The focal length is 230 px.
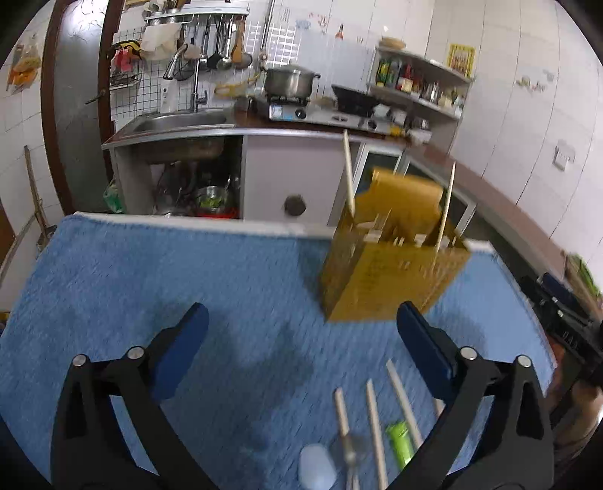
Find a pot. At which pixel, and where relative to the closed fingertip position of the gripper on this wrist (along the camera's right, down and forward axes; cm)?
(290, 81), offset (-5.1, -78.9, 78.9)

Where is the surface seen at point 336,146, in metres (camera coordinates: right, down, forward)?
(0.178, -0.471, 1.101)

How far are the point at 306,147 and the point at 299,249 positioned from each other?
822 millimetres

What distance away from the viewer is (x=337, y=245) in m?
0.25

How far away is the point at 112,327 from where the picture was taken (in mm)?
192

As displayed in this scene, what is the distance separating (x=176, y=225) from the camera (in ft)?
1.12

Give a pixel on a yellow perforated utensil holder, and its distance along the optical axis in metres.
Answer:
(392, 264), 0.208 metres

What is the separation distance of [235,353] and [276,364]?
44 mm

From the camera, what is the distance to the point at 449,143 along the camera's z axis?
1387mm

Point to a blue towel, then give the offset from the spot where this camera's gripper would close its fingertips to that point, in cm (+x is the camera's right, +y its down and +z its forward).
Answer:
[169, 282], offset (-16.8, 2.0, 13.1)

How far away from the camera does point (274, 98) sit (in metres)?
1.01

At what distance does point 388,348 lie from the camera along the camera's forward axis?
249mm

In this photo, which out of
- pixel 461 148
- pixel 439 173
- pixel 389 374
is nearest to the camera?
pixel 389 374

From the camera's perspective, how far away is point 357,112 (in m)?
1.15

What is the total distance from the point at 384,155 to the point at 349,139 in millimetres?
281

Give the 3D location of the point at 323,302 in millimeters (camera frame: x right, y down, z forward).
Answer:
(28, 77, 282)

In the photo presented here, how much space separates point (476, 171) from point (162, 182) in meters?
2.14

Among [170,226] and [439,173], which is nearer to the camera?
[170,226]

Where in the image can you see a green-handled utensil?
(400, 441)

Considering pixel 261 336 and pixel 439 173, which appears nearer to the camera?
pixel 261 336

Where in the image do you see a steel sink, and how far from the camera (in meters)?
[181,120], 0.890 meters

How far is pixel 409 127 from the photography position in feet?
5.05
